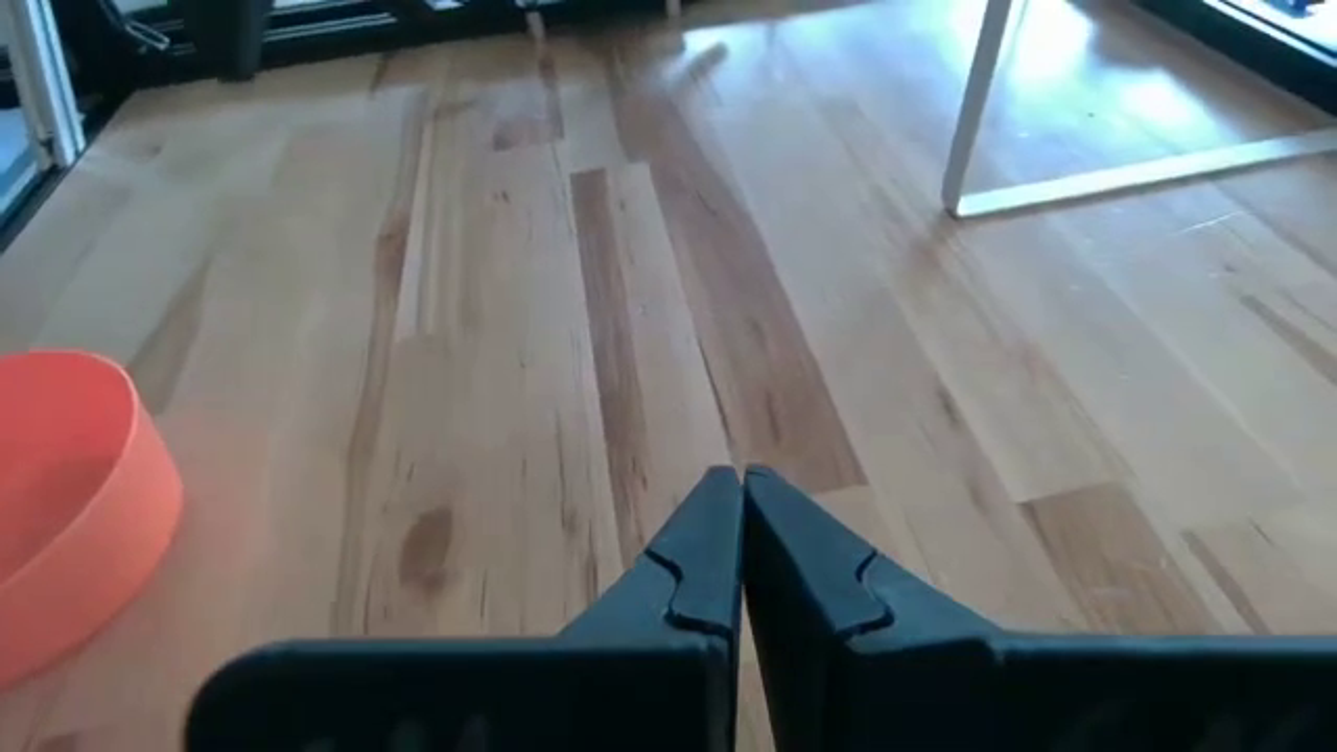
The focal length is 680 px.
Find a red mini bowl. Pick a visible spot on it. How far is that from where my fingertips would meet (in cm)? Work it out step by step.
Where the fingertips would meet: at (747, 493), depth ≈ 10.9 cm
Red mini bowl: at (72, 571), depth ≈ 20.1 cm
Ahead = object depth − fingertip depth = 20.1 − 10.9 = 9.2 cm
Right of the fingertips ≈ -19.3 cm
Down from the fingertips ≈ 3.9 cm
Straight-line distance = √(ahead² + right² + down²) = √(9.2² + (-19.3)² + 3.9²) = 21.7 cm
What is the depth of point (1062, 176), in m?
0.343
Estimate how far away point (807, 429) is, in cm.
25.1
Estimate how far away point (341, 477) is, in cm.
25.4
